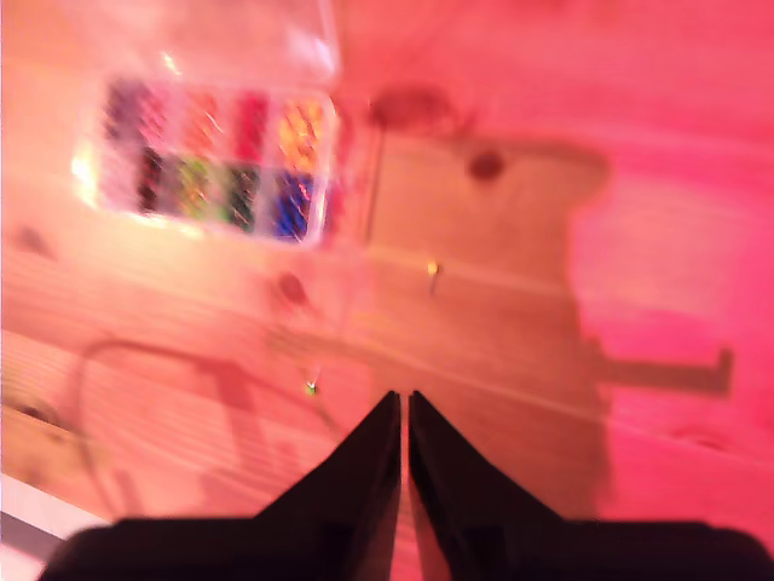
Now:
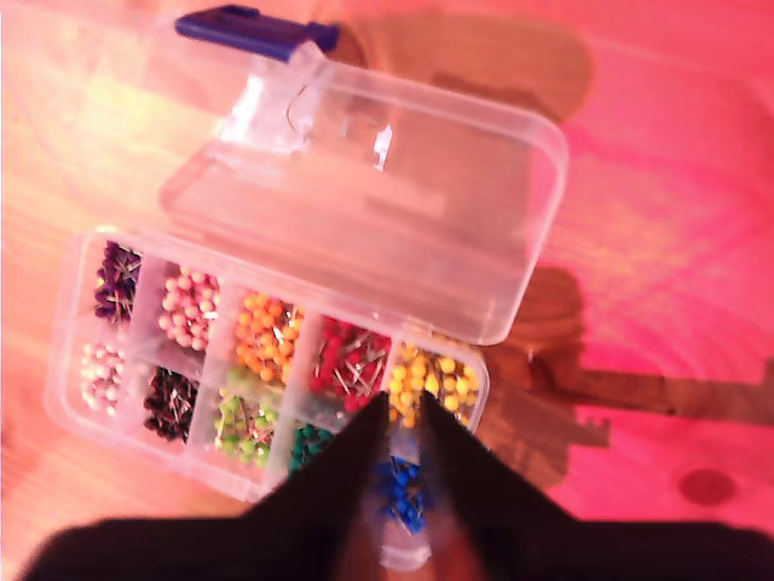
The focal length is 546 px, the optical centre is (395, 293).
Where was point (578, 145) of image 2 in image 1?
out of view
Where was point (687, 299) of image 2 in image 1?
[454, 37]
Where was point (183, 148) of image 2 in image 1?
[148, 19]
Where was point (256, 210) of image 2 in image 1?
[194, 47]
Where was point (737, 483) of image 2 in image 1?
[507, 156]
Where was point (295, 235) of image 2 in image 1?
[219, 57]
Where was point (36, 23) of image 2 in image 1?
out of view
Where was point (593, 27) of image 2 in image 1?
out of view
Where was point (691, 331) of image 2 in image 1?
[460, 57]
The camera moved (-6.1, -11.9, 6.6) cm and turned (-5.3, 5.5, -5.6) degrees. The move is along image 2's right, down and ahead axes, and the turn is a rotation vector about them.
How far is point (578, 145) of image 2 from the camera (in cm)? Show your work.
Same point in image 1: out of view, so can't triangulate
Estimated depth: about 14.0 cm
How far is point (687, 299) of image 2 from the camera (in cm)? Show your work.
Same point in image 1: (454, 37)
Lens distortion: small
With the camera's turn undone = (454, 37) rotated by (5.3, -5.5, 5.6) degrees = (431, -20)
Disparity in y = -20 - 299 = -319 px
Pixels from centre = -20 - 293 = -313 px
Depth = (focal length * move down - pixels from centre * move ahead) / disparity = (546 * (-11.9) - (-313) * 6.6) / (-319) = (-6497.4 - (-2065.8)) / (-319) = -4431.6 / (-319) = 13.9 cm
